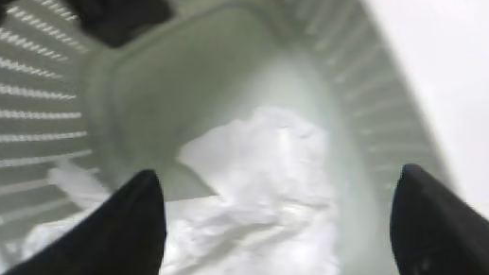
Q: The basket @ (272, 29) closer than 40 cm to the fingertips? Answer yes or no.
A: yes
